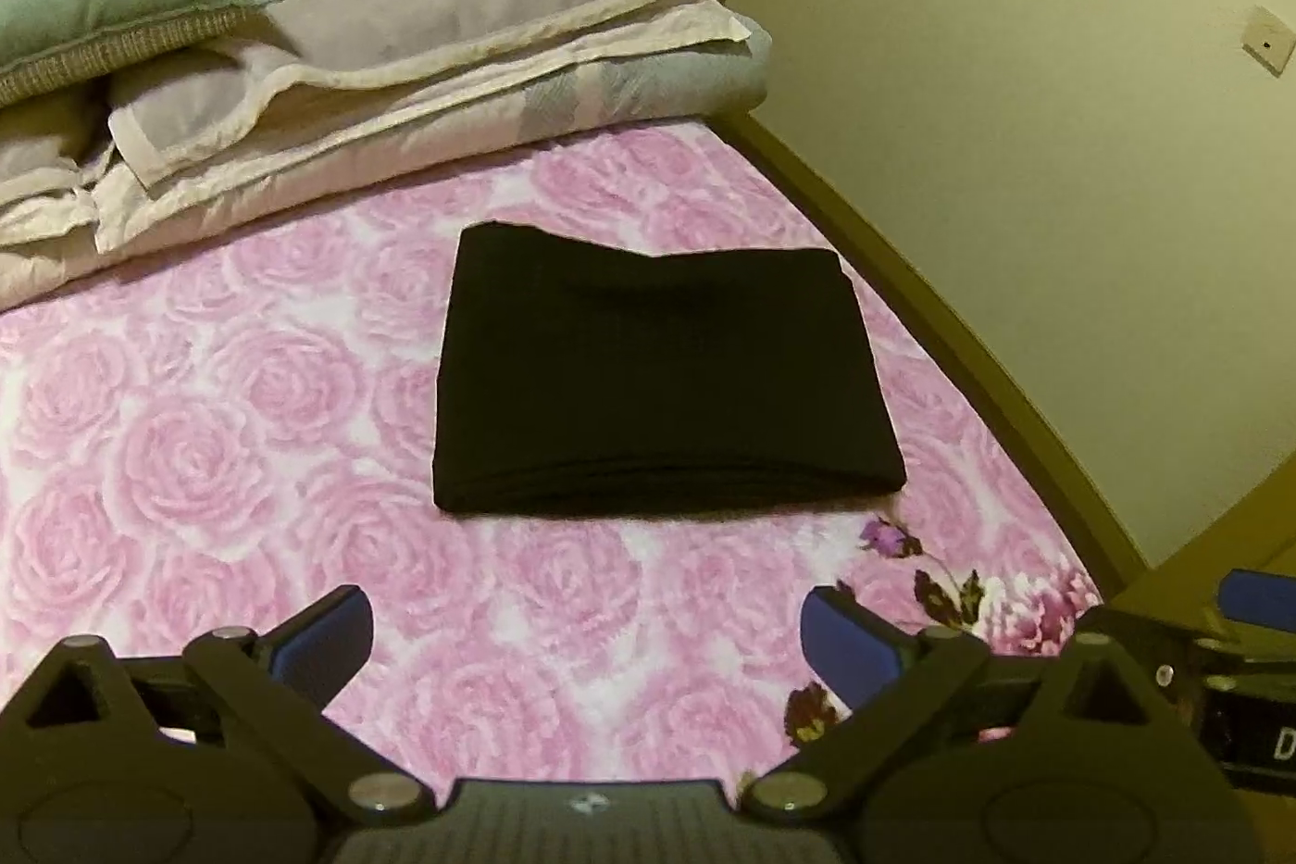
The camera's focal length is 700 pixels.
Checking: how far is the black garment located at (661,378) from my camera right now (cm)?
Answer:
51.4 cm.
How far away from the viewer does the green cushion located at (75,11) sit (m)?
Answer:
0.382 m.
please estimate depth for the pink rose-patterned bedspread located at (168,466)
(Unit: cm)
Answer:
43.9 cm.
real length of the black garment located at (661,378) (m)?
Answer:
0.341 m.
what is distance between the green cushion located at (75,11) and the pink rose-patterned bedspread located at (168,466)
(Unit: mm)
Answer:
416 mm.
